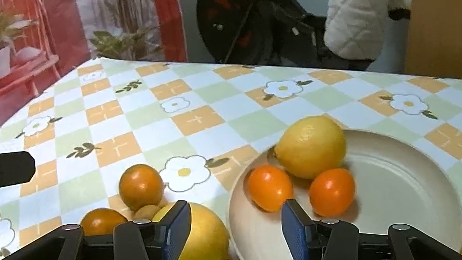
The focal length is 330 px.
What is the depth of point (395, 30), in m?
0.948
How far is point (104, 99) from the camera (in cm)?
49.4
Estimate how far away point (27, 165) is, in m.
0.166
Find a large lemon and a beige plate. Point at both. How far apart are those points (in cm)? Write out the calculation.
Large lemon: pixel (312, 145), depth ≈ 27.0 cm
Beige plate: pixel (402, 187), depth ≈ 26.7 cm
Offset across the image ≈ 9.5 cm
Depth offset = 27.0 − 26.7 = 0.3 cm
Straight-line distance = √(offset across the image² + depth offset²) = √(9.5² + 0.3²) = 9.5 cm
